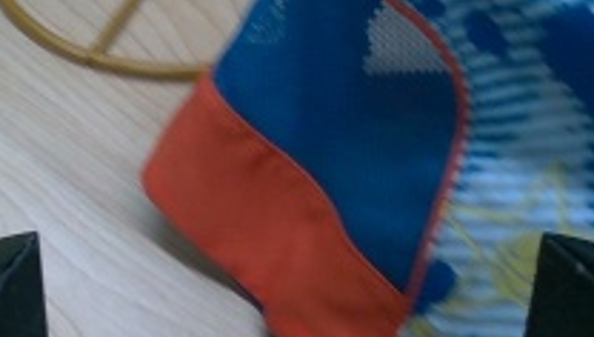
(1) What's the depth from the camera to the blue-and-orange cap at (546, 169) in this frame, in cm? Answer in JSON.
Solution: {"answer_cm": 14.5}
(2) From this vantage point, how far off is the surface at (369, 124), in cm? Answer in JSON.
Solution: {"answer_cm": 15.5}
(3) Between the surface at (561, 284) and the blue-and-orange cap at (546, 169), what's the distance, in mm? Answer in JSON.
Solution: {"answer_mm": 61}
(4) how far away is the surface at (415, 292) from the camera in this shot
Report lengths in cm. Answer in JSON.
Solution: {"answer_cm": 15.4}
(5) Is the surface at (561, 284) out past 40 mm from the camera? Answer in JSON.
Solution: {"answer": true}
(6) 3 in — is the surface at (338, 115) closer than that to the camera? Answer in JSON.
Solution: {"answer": false}
